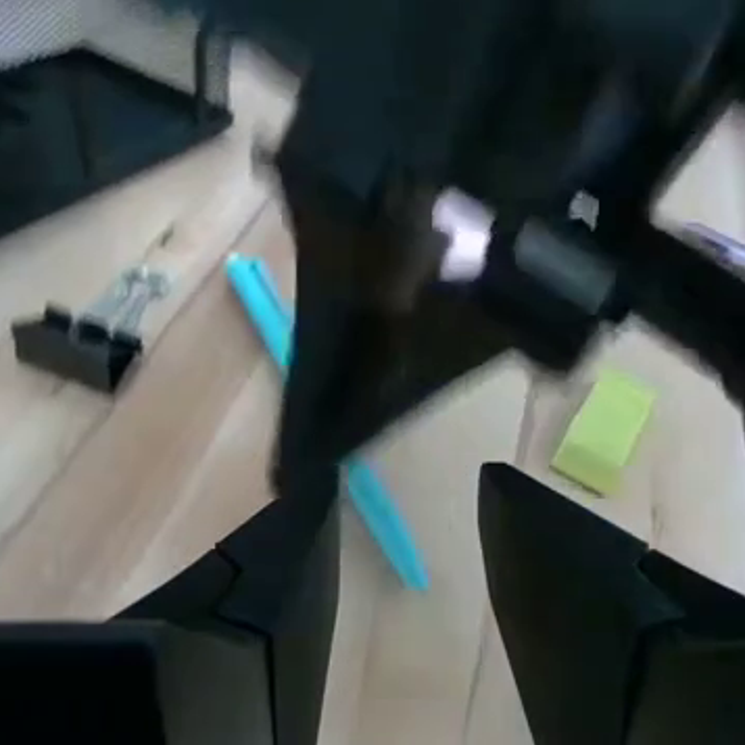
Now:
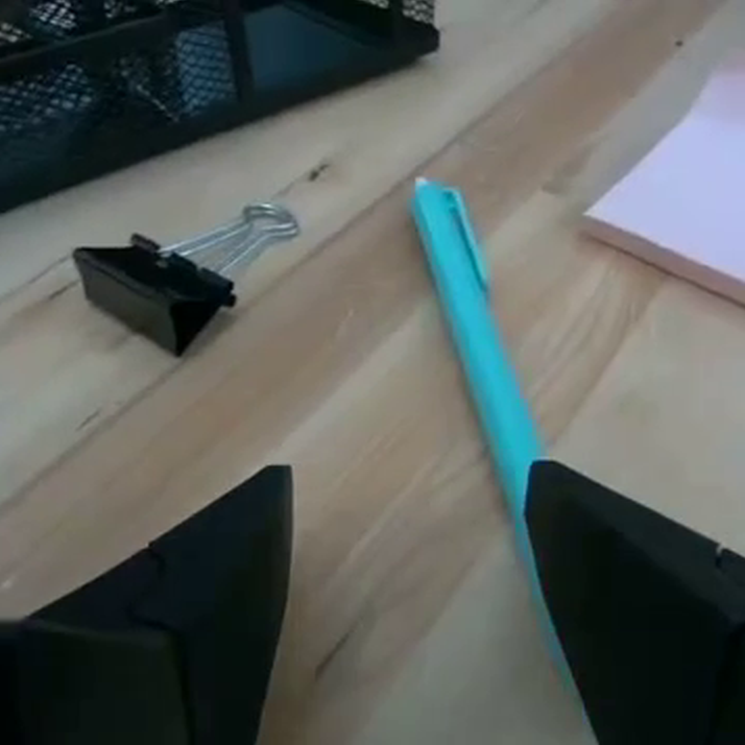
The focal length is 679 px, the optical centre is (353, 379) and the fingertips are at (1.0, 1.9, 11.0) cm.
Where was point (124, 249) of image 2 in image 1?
[43, 315]
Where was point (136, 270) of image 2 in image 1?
[70, 334]
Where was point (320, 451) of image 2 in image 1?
[231, 456]
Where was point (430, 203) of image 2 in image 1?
[243, 276]
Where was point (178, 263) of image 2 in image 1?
[92, 324]
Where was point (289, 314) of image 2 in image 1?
[180, 356]
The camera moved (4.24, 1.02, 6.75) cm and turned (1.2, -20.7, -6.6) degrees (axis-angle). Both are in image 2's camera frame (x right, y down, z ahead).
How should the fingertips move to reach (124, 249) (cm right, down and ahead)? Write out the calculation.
Match in image 1: (43, 315)
Lens distortion: small
With the camera's turn undone = (43, 315) rotated by (-1.2, 20.7, 6.6) degrees = (315, 316)
Disparity in x = 315 - 124 = 191 px
Pixels from centre = 315 - 353 = -38 px
Depth = (focal length * move right - pixels from centre * move ahead) / disparity = (679 * 4.24 - (-38) * 6.75) / 191 = (2878.96 - (-256.5)) / 191 = 3135.46 / 191 = 16.4 cm
Right of the camera = (x - centre x) * depth / focal length = (124 - 353) * 16.4 / 679 = -5.5 cm
Down from the camera = (y - centre y) * depth / focal length = (249 - 379) * 16.4 / 679 = -3.1 cm
Offset = (right, down, depth) - fingertips = (-5.5, -3.1, 16.4) - (1.0, 1.9, 11.0) = (-6.5, -5.0, 5.4) cm
Between the fingers? no
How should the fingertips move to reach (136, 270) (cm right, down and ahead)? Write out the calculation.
Match in image 1: (70, 334)
Lens distortion: small
With the camera's turn undone = (70, 334) rotated by (-1.2, 20.7, 6.6) degrees = (335, 335)
Disparity in x = 335 - 136 = 199 px
Pixels from centre = 335 - 353 = -18 px
Depth = (focal length * move right - pixels from centre * move ahead) / disparity = (679 * 4.24 - (-18) * 6.75) / 199 = (2878.96 - (-121.5)) / 199 = 3000.46 / 199 = 15.1 cm
Right of the camera = (x - centre x) * depth / focal length = (136 - 353) * 15.1 / 679 = -4.8 cm
Down from the camera = (y - centre y) * depth / focal length = (270 - 379) * 15.1 / 679 = -2.4 cm
Offset = (right, down, depth) - fingertips = (-4.8, -2.4, 15.1) - (1.0, 1.9, 11.0) = (-5.8, -4.3, 4.1) cm
Between the fingers? no
